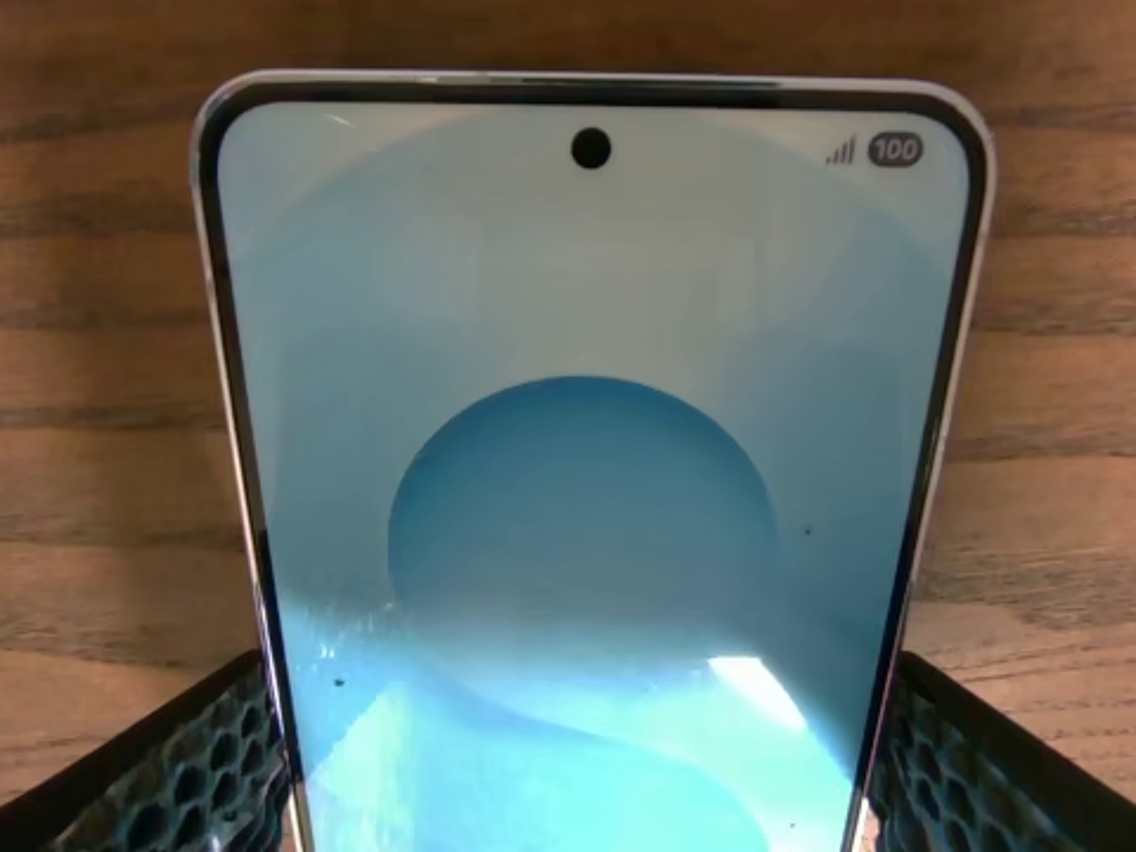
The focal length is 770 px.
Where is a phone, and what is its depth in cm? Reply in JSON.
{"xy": [590, 287], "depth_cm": 6.9}
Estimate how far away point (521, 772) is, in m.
0.09
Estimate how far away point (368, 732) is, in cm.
8.8
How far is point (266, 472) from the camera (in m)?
0.08
